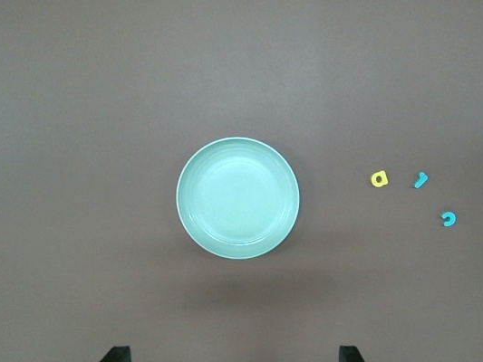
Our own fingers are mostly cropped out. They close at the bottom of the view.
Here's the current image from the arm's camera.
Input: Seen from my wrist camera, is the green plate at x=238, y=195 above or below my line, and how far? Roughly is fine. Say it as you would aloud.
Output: seven centimetres up
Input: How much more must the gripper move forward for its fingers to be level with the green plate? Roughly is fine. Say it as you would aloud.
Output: forty-three centimetres
